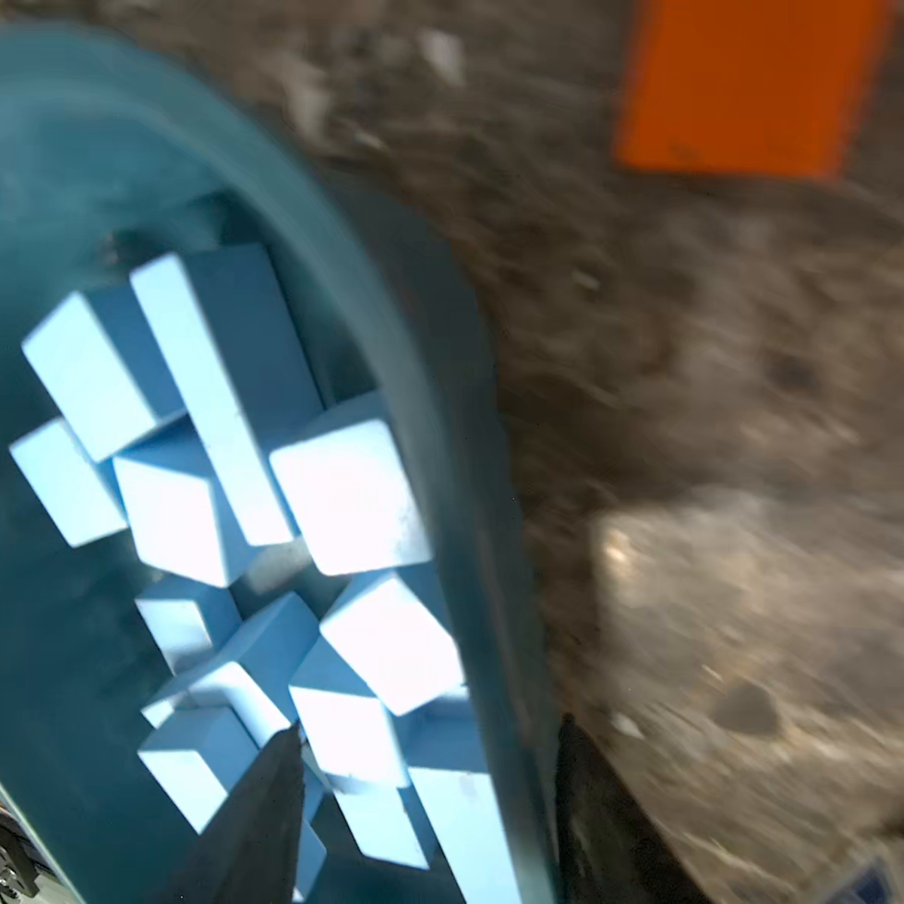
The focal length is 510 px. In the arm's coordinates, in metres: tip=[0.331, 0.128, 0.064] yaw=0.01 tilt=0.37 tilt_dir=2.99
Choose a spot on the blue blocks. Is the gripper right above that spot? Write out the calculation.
Blue blocks: at (234, 438)
Where the gripper would land: (491, 588)
Offset right in the picture ~ -0.048 m
Offset up in the picture ~ 0.047 m
Picture right, in the arm's axes = (cos(yaw), sin(yaw)) = (cos(0.01), sin(0.01)) = (1.000, 0.010)
Picture up, in the arm's axes = (-sin(yaw), cos(yaw)) = (-0.010, 1.000)
Move = offset right * picture right + offset up * picture up = -0.048 * (1.000, 0.010) + 0.047 * (-0.010, 1.000) = (-0.048, 0.047) m
Target = tip + move = (0.331, 0.128) + (-0.048, 0.047) = (0.283, 0.175) m
Length of the move = sqrt((-0.048)**2 + 0.047**2) = 0.067 m
Lined up (within 0.02 m)? 0.067 >= 0.02, so no
